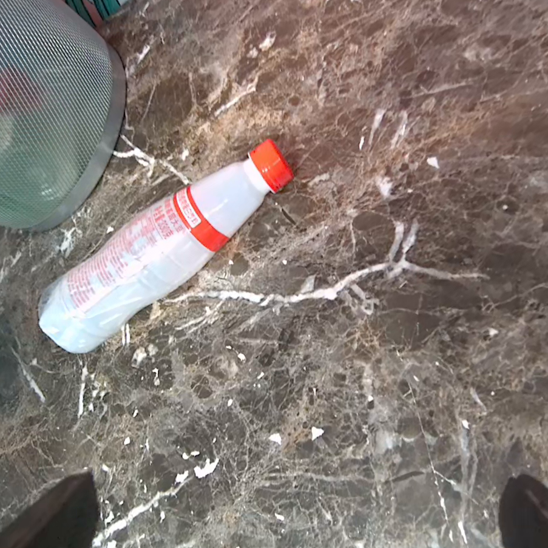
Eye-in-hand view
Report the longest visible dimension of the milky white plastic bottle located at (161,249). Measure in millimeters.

About 200 millimeters

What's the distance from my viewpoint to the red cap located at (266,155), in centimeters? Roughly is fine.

About 27 centimeters

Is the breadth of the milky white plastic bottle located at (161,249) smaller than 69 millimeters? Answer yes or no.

Yes

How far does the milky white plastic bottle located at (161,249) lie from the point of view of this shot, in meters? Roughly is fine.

About 0.27 meters

